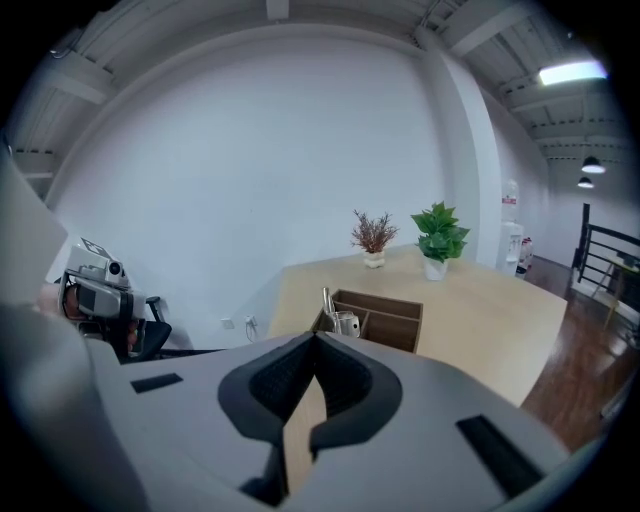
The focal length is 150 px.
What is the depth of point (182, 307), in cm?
92.4
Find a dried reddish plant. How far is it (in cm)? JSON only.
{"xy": [372, 233], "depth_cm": 67.8}
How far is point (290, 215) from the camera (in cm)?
87.6
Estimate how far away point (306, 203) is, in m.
0.869
